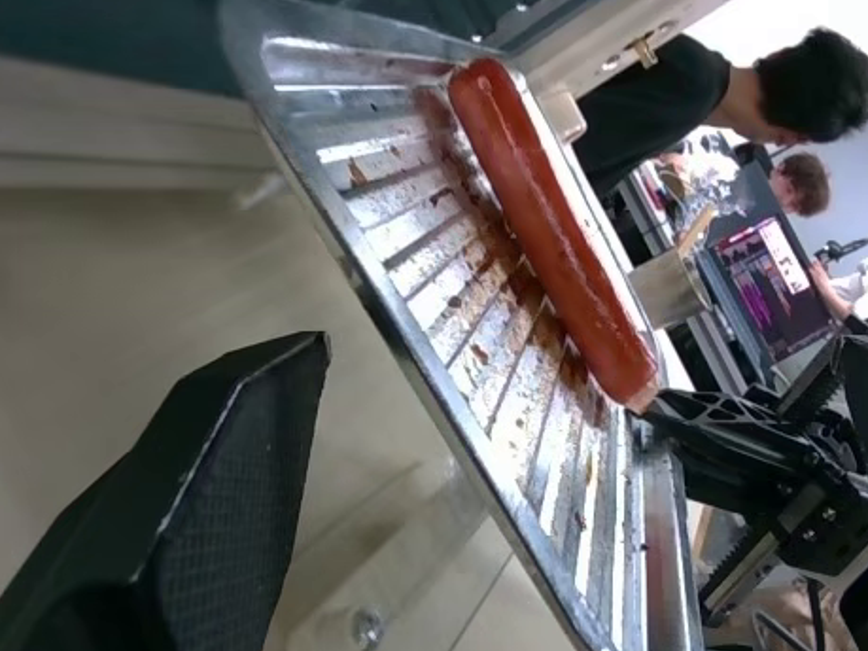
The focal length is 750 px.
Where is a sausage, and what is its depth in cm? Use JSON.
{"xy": [494, 116], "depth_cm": 21.9}
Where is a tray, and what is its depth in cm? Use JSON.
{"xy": [343, 84], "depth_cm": 15.6}
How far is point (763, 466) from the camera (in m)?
0.259
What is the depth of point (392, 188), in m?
0.155
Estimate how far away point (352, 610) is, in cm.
18.4
